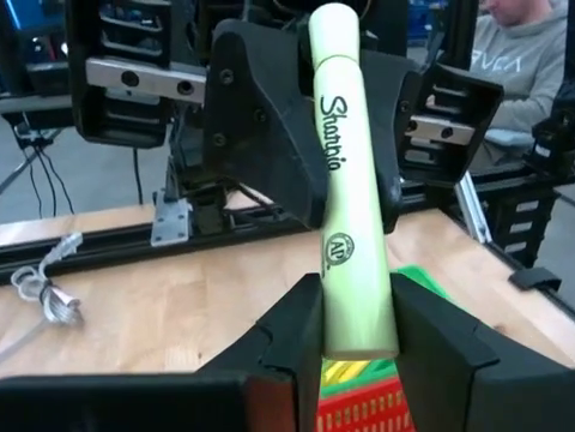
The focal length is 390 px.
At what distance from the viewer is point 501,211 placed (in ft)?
2.121

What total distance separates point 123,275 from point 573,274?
195.8 cm

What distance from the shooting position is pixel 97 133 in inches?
6.25

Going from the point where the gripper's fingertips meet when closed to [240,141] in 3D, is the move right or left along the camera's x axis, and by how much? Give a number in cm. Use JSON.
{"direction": "left", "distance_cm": 3.4}

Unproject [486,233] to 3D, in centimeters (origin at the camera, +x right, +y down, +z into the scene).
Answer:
(28.0, 2.4, 52.3)

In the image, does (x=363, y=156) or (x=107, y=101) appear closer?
(x=363, y=156)

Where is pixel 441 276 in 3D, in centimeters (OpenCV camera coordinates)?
(18.7, 7.3, 45.7)

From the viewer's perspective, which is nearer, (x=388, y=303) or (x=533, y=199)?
(x=388, y=303)

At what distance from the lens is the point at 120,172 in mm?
2615

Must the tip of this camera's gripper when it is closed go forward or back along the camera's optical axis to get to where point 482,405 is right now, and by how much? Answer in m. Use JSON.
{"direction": "back", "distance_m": 0.055}

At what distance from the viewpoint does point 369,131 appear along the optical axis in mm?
113

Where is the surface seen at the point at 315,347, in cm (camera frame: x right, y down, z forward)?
(0.6, 2.8, 8.1)

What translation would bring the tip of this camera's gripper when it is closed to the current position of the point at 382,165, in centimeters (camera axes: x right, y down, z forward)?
(1.0, -3.5, 0.2)

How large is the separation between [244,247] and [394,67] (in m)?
0.395

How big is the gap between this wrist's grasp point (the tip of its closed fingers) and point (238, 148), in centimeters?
6.4

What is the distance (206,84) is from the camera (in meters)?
0.136

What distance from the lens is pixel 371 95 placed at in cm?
12.9

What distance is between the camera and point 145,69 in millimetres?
158

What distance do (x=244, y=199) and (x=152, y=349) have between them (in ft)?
0.917

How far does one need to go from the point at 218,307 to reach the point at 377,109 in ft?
1.106

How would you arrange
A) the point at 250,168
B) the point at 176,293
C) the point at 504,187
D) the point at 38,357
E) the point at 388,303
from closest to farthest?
1. the point at 388,303
2. the point at 250,168
3. the point at 38,357
4. the point at 176,293
5. the point at 504,187

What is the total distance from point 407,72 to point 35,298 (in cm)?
45.2

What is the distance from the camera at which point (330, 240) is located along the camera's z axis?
0.099 meters

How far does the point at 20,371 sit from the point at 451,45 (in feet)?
1.966

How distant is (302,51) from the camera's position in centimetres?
13.3

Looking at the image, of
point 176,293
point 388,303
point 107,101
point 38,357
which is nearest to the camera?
point 388,303
